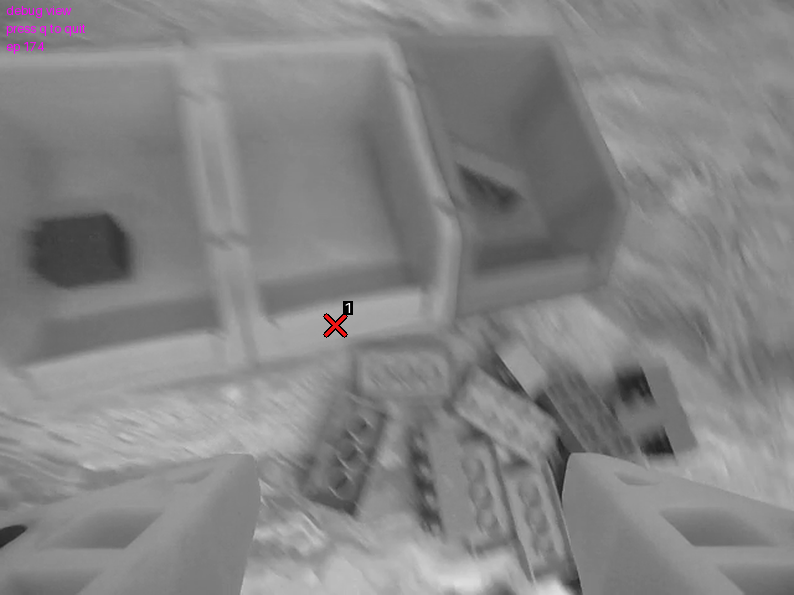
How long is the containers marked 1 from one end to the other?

Physically, the containers marked 1 is about 7.1 in in length.

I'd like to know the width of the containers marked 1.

The estimated width of the containers marked 1 is 4.5 in.

